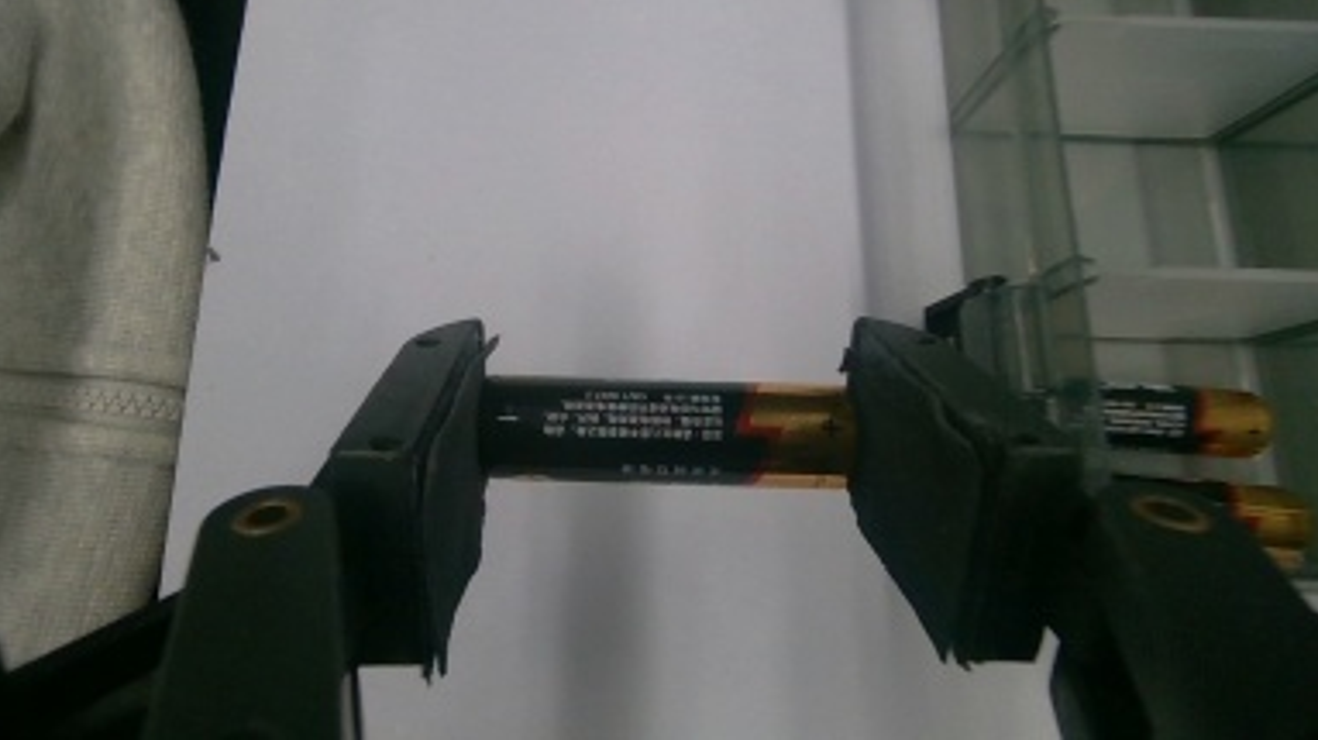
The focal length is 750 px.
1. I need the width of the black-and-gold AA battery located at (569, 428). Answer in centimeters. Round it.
1 cm.
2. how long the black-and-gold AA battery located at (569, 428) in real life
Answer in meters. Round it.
0.04 m.
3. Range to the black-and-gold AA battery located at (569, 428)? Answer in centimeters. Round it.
8 cm.
